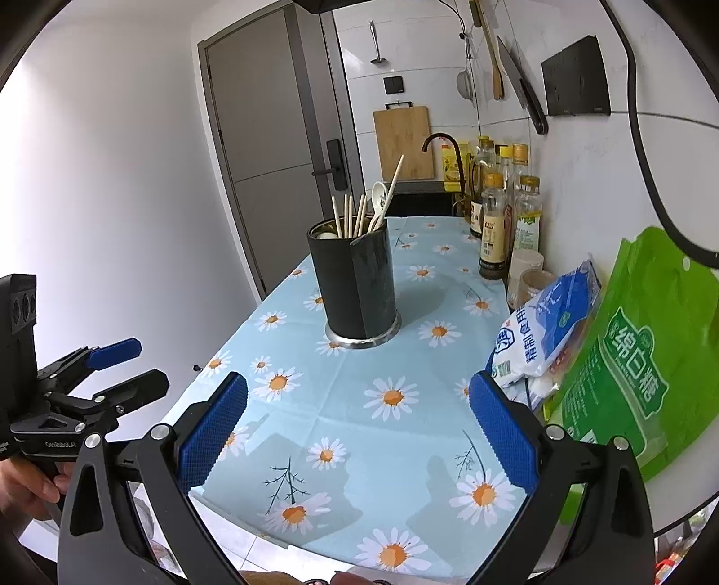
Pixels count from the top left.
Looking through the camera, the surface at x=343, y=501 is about 206 millimetres away.
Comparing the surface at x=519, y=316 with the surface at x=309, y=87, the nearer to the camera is the surface at x=519, y=316.
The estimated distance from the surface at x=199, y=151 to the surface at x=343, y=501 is 1872 millimetres.
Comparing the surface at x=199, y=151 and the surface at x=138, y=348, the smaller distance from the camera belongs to the surface at x=138, y=348.
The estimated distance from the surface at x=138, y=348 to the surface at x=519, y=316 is 419 millimetres.
